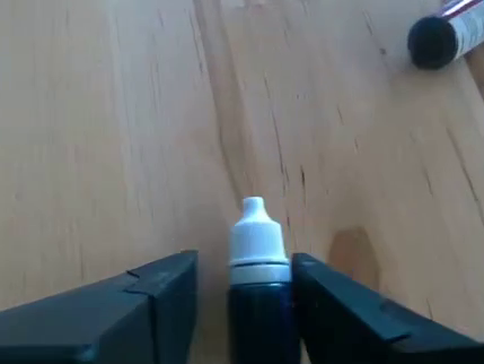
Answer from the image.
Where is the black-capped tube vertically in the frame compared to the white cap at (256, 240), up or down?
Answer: up
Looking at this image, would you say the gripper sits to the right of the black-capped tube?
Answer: No
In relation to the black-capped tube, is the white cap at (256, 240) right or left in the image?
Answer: left
